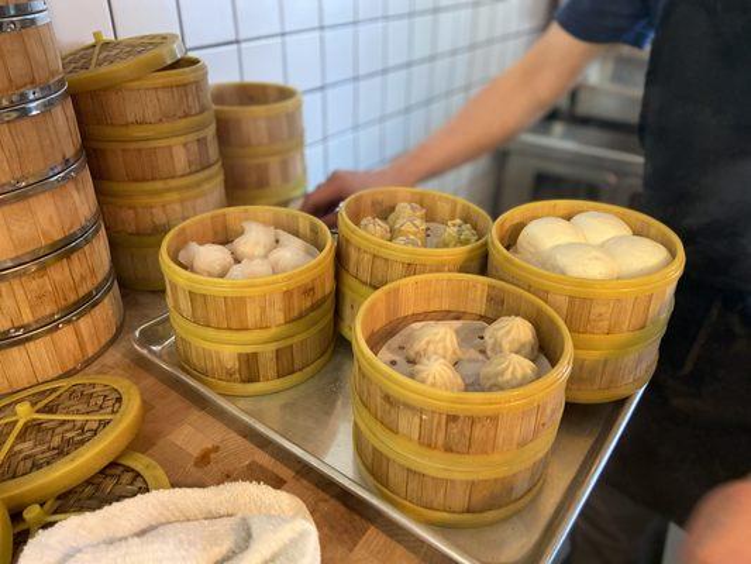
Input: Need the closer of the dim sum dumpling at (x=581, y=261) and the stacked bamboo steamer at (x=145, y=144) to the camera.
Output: The dim sum dumpling.
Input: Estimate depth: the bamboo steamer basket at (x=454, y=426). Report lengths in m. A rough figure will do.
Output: 0.64 meters.
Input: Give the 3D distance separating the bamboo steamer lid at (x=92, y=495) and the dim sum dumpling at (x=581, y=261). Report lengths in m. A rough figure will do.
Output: 0.45 meters.
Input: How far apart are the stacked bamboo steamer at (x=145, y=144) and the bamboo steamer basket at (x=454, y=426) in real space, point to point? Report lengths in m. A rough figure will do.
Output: 0.45 meters.
